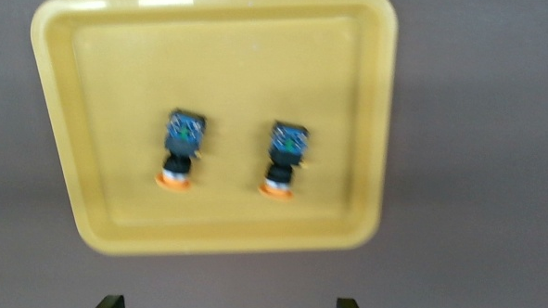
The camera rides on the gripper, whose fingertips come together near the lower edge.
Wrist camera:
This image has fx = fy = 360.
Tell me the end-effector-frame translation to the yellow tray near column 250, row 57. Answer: 0.5 centimetres right, 15.3 centimetres up, 21.4 centimetres forward.
